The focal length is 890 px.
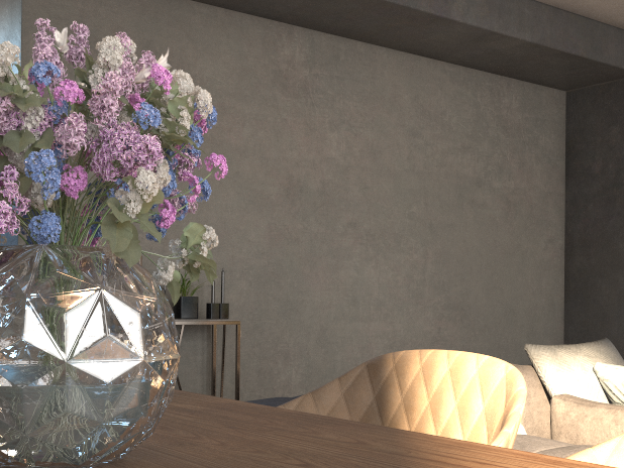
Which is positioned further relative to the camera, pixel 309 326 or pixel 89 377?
pixel 309 326

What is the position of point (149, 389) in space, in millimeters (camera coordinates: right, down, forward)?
(-139, 134, 761)

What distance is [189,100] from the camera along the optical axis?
79 centimetres

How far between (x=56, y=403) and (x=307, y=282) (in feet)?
17.2

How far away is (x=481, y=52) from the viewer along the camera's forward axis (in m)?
6.56

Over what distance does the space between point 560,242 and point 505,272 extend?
0.74 meters

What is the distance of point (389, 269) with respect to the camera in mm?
6369

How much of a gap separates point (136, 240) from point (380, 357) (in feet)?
3.28

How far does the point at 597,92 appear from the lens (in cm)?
739

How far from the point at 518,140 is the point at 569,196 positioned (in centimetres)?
73

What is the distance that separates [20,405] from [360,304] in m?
5.53

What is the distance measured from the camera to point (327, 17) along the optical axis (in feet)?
19.1

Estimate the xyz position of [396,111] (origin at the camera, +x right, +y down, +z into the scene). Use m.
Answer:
(0.61, -0.88, 6.49)

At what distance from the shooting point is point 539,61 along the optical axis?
22.1 ft

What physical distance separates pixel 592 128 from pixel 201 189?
6968mm

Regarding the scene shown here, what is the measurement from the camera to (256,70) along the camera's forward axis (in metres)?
5.80

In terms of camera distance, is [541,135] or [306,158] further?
[541,135]

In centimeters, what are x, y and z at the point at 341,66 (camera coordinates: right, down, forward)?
(21, -115, 621)

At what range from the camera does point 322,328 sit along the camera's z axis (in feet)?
19.6

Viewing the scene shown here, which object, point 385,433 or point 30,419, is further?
point 385,433

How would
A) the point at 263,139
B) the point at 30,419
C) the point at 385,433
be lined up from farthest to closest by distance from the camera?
1. the point at 263,139
2. the point at 385,433
3. the point at 30,419

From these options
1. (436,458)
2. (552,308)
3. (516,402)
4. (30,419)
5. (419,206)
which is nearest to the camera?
(30,419)

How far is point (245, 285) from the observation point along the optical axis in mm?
5651
